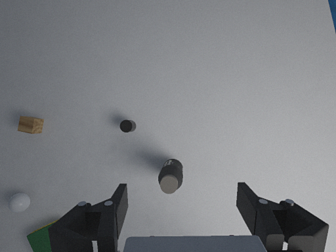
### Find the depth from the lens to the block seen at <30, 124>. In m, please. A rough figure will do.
0.49m.

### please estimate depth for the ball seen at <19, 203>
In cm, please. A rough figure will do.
Roughly 49cm.

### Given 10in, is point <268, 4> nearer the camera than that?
No

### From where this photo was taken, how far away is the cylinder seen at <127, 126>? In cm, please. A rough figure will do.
The cylinder seen at <127, 126> sits about 47cm away.

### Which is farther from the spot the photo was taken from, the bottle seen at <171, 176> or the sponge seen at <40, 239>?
The sponge is more distant.

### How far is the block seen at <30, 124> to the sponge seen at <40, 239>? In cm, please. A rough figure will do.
That's roughly 26cm.

